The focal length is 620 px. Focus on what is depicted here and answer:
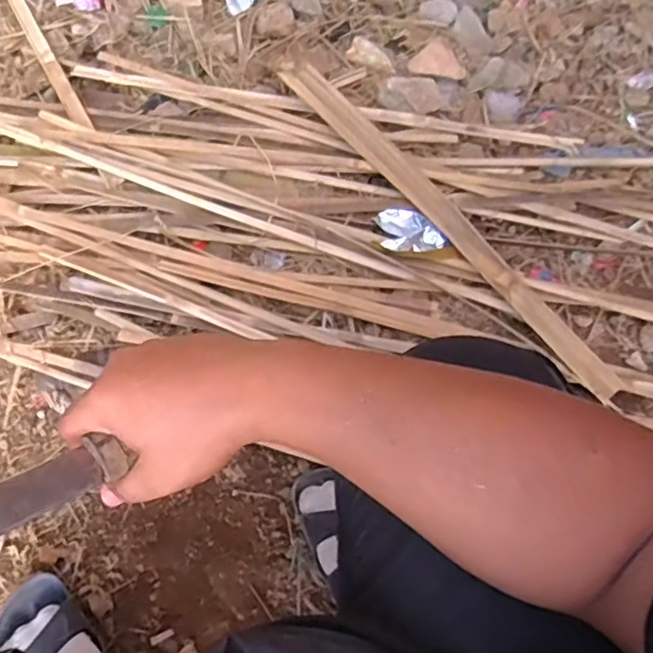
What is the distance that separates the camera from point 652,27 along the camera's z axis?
1076mm

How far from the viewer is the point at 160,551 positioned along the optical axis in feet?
2.48

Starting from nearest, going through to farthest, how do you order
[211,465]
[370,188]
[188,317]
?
[211,465] → [188,317] → [370,188]

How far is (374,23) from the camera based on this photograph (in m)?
1.07

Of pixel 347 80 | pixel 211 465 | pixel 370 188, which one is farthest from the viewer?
pixel 347 80

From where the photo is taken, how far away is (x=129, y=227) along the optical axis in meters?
0.85

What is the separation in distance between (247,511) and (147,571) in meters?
0.14

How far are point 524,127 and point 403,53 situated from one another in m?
0.23

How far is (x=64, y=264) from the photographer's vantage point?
2.588 feet

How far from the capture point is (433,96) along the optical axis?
969mm

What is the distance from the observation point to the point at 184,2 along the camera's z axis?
3.282 feet

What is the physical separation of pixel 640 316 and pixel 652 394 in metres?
0.11

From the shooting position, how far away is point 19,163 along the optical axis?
0.84m

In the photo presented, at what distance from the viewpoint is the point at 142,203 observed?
0.85m

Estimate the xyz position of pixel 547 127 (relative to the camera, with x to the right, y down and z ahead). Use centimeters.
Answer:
(35.2, -32.0, 102.3)

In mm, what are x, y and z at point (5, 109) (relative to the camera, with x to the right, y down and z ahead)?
(-488, -330, 893)

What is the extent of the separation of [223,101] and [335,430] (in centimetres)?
75.4

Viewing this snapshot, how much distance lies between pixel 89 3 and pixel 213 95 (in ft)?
0.91

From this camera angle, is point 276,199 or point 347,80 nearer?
point 276,199

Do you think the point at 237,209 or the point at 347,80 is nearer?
the point at 237,209

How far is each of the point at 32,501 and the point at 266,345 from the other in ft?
0.49

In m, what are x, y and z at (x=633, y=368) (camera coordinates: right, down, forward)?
(0.420, 0.056, 0.902)
